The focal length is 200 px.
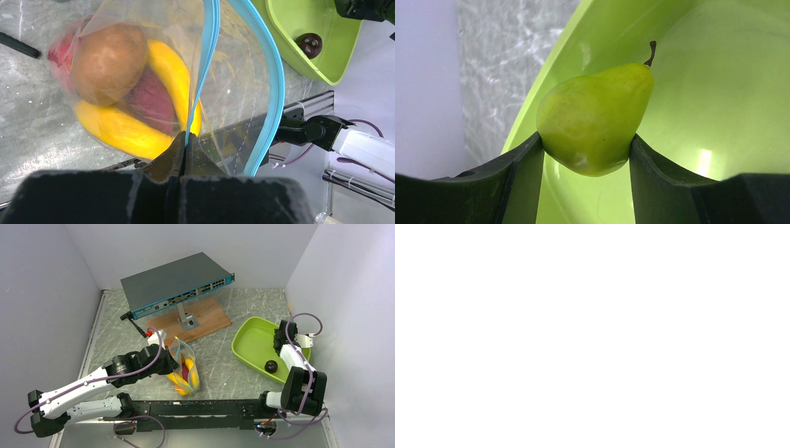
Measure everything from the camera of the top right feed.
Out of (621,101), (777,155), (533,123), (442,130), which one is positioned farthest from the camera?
(442,130)

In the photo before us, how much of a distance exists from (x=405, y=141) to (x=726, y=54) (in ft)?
1.81

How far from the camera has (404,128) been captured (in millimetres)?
394

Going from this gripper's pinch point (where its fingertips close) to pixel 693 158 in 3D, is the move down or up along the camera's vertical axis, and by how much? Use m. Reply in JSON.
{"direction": "down", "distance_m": 0.024}

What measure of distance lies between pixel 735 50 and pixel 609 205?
0.21 m

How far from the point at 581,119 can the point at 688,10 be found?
128 millimetres

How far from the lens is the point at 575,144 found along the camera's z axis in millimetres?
115

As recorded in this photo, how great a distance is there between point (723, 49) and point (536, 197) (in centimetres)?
16.8

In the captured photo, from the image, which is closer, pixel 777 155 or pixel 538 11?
pixel 777 155

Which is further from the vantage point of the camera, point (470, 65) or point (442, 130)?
point (442, 130)

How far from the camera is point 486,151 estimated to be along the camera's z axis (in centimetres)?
42.7

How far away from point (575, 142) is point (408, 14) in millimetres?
446

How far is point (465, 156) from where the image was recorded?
0.50 meters

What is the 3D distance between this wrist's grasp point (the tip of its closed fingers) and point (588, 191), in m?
0.14

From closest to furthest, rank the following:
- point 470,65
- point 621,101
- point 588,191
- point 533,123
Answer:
point 621,101
point 533,123
point 588,191
point 470,65

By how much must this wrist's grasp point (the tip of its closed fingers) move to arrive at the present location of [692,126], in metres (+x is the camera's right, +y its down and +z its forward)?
(0.091, -0.005, 0.028)

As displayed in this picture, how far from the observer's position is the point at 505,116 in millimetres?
360

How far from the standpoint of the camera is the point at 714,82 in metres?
0.16

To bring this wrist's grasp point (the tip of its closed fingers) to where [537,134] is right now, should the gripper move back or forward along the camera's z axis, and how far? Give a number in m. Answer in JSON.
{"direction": "back", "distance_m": 0.022}

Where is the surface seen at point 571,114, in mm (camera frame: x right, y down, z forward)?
(-14, 2, 117)

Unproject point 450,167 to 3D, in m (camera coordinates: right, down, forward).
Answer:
(-0.351, 0.135, 0.482)

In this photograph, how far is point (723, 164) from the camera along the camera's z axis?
167mm

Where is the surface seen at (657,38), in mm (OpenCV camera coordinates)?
(56, -65, 182)

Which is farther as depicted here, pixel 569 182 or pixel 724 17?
pixel 569 182

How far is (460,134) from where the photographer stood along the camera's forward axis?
47.8 cm

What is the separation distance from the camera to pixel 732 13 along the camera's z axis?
0.477 feet

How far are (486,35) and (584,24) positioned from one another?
0.29m
